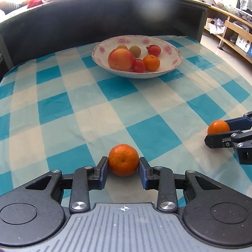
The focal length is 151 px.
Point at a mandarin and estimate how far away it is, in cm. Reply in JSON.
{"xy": [123, 160], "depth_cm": 13.6}
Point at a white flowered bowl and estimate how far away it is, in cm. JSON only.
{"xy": [173, 48], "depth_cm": 28.4}
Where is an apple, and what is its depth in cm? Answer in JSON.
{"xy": [120, 58], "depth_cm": 21.8}
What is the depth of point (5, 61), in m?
0.280
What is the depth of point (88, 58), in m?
0.311
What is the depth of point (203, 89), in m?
0.247
